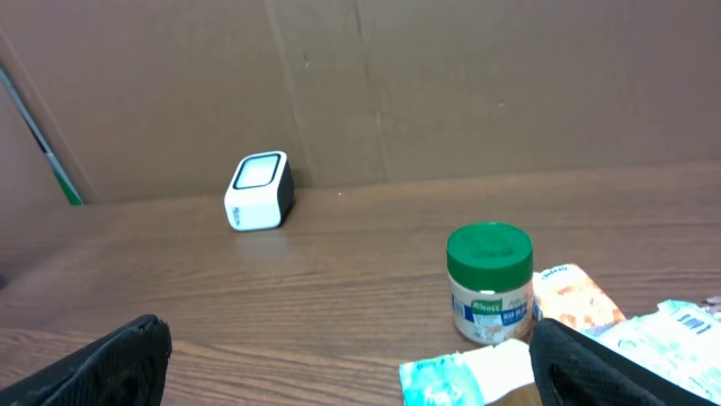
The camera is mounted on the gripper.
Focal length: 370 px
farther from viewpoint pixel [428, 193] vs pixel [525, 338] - pixel [428, 193]
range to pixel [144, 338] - 0.086 m
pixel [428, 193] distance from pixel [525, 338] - 0.309 m
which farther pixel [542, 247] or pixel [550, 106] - pixel [550, 106]
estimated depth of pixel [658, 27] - 0.445 m
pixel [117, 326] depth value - 0.425 m
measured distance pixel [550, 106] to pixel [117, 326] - 0.631 m
